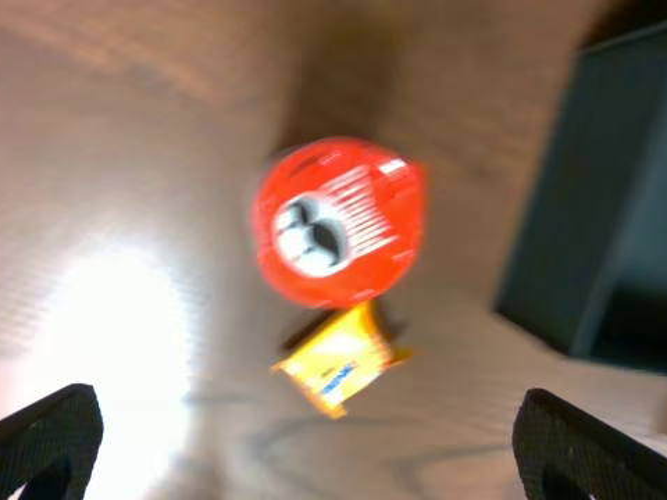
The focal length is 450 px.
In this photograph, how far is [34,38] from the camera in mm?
235

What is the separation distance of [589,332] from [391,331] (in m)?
0.119

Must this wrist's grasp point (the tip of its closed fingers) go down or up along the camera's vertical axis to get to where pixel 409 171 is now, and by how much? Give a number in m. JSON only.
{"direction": "up", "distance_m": 0.067}

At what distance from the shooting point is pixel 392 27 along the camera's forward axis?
0.276 meters

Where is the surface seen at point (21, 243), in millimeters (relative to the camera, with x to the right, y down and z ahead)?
(-184, -4, 253)

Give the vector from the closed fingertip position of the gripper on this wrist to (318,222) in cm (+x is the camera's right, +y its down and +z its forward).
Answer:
(0.1, -4.5, 9.3)

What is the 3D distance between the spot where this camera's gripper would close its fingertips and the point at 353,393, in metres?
0.236

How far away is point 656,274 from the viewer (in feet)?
1.141

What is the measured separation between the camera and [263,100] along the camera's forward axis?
0.268 metres

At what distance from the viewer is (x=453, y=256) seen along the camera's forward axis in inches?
12.42

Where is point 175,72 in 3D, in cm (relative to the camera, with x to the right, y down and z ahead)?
(-9.1, -10.2, 25.4)

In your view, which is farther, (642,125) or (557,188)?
(557,188)

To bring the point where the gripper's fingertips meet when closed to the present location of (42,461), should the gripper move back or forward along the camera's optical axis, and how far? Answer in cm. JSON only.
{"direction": "back", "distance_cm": 2.2}

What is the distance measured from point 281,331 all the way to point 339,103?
0.494ft

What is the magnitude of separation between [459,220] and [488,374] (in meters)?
0.120

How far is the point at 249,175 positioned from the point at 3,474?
22.5 cm

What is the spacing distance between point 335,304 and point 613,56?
22.7cm

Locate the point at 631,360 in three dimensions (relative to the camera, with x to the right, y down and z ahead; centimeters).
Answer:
(17.5, 6.5, 27.5)

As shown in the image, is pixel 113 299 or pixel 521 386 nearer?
pixel 113 299

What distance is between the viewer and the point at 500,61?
0.967 feet

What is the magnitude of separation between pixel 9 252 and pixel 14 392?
0.297 ft

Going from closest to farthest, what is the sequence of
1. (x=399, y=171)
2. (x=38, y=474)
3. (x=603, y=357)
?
(x=38, y=474)
(x=399, y=171)
(x=603, y=357)

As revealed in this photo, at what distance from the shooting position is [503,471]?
362mm

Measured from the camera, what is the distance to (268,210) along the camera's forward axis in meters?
0.181

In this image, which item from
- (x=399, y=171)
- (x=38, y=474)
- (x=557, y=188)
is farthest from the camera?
(x=557, y=188)

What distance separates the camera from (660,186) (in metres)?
0.334
